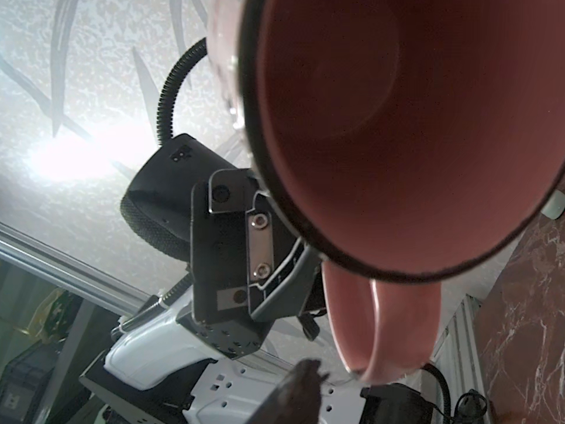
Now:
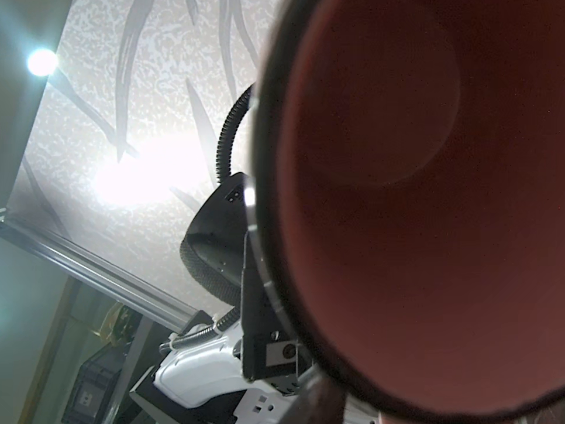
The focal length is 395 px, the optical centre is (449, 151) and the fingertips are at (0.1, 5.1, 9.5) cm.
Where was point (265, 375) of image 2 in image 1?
[218, 319]
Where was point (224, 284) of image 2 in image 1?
[170, 238]
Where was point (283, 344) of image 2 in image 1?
[234, 290]
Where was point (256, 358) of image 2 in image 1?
[207, 303]
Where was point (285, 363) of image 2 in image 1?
[236, 308]
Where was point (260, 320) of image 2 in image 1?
[211, 267]
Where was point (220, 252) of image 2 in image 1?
[163, 211]
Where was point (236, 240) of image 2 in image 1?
[181, 199]
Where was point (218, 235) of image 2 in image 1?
[162, 193]
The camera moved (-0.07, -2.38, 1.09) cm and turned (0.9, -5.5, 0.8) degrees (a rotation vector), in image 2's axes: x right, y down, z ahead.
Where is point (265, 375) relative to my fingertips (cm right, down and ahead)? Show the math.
Same point in image 1: (218, 319)
Lens distortion: small, but non-square pixels can throw off triangulation
Estimated depth ≈ 17.5 cm
Right of the camera ≈ -8.1 cm
Down from the camera ≈ 9.3 cm
Offset = (right, down, depth) - fingertips = (-8.1, 9.3, 17.5) - (0.1, 5.1, 9.5) = (-8.2, 4.2, 8.0) cm
If I closed now, would that point be between the fingertips? no
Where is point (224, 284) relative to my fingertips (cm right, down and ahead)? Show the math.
Same point in image 1: (170, 238)
Lens distortion: small
With the camera's turn undone = (170, 238) rotated by (-0.9, 5.5, -0.8) degrees = (224, 243)
Disparity in y = 243 - 284 = -41 px
Pixels from centre = 243 - 151 = 92 px
Depth = (focal length × move down - pixels from centre × move ahead) / disparity = (395 × (-2.38) - 92 × 1.09) / (-41) = (-940.1 - 100.28) / (-41) = -1040.38 / (-41) = 25.4 cm
Right of the camera ≈ -14.5 cm
Down from the camera ≈ 8.0 cm
Offset = (right, down, depth) - fingertips = (-14.5, 8.0, 25.4) - (0.1, 5.1, 9.5) = (-14.6, 2.9, 15.9) cm
If I closed now, would that point be between the fingertips? no
